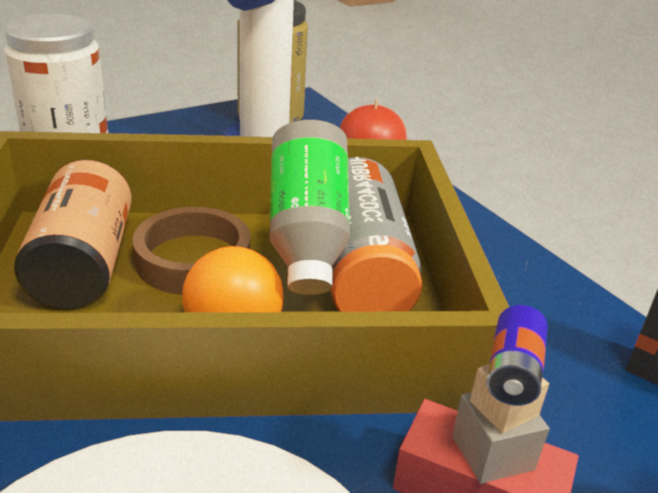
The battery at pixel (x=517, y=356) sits 349 mm from the camera.
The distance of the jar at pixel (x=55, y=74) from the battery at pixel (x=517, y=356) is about 485 mm.
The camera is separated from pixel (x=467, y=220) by 545 mm.
